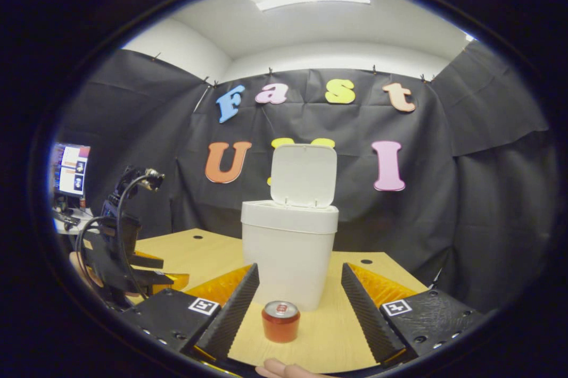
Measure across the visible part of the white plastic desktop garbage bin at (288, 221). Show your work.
True size ~ 18.9 cm
Edge pixels: (241, 221), (336, 230)
Size in pixels = sqrt((336 - 241)**2 + (230 - 221)**2) = 95 px
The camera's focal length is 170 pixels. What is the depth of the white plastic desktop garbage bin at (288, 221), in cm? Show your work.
Distance from the camera = focal length * true size / size in pixels = 170 * 18.9 / 95 = 33.8 cm
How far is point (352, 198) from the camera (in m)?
0.81
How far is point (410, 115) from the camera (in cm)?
75.3
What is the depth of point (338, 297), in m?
0.41
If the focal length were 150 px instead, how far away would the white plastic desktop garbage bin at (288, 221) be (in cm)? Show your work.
Distance from the camera = focal length * true size / size in pixels = 150 * 18.9 / 95 = 29.8 cm
